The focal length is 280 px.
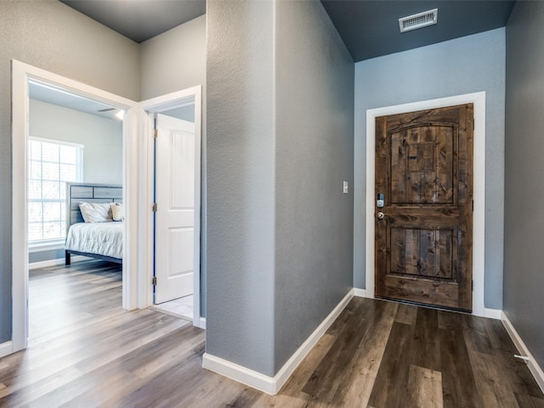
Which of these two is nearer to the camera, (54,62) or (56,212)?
(54,62)

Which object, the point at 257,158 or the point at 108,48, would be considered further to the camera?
the point at 108,48

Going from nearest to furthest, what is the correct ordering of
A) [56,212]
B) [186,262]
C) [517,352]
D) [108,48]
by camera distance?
[517,352] < [108,48] < [186,262] < [56,212]

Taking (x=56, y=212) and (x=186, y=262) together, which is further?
(x=56, y=212)

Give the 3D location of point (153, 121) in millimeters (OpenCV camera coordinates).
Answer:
(-1208, -839, 2887)

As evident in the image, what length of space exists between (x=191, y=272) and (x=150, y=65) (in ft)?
7.40

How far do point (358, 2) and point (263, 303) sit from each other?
234cm

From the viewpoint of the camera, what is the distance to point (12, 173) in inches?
79.1

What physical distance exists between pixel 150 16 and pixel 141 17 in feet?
0.27

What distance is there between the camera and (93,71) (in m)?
2.51

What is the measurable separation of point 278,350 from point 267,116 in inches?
52.7

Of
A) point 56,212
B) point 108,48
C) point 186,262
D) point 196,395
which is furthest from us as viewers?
point 56,212

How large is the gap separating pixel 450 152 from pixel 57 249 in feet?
19.5

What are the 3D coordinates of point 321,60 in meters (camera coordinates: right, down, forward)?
(0.40, -1.14, 2.23)

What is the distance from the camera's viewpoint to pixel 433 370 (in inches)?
68.6

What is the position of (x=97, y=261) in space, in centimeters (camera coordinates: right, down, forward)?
(-309, 101, 501)

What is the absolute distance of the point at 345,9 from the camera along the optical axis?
2.26m

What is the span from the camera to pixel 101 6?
2.34 metres

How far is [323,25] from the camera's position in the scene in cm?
226

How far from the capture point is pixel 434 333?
7.31ft

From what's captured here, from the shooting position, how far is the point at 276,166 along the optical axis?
5.16ft

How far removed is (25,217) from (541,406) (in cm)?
339

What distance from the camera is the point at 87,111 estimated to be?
524cm
